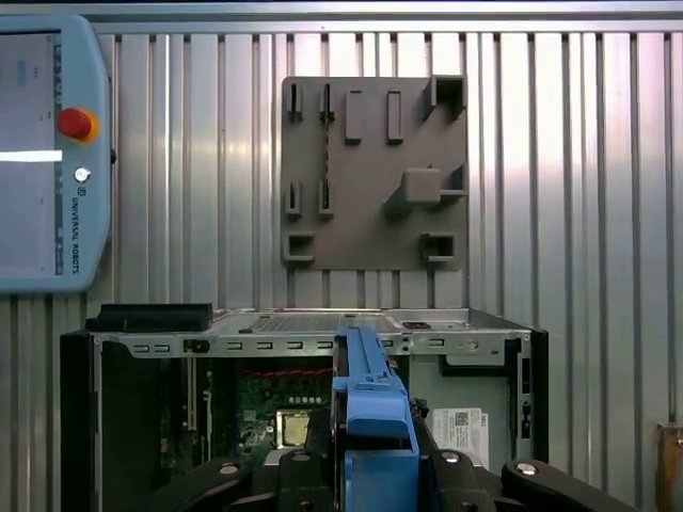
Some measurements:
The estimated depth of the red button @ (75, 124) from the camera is 0.42 metres.
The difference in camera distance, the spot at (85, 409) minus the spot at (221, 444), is -0.11 metres.
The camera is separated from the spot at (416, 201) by 0.34 metres.
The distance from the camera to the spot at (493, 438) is 0.32 metres.
